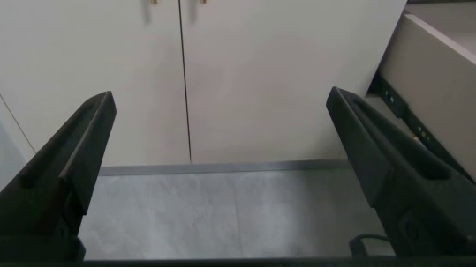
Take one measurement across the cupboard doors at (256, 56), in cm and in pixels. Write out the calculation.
Real size ~ 39.0 cm
Opposite edges: (185, 56), (381, 56)
Size in the image = 381 - 185 = 196 px
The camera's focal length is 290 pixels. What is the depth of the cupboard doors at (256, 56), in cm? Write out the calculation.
Distance = focal length * real size / size in the image = 290 * 39.0 / 196 = 57.7 cm
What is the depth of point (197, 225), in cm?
75.6
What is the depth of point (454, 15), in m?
0.530
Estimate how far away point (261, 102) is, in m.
0.638
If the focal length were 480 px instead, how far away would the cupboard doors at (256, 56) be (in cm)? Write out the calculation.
Distance = focal length * real size / size in the image = 480 * 39.0 / 196 = 95.5 cm
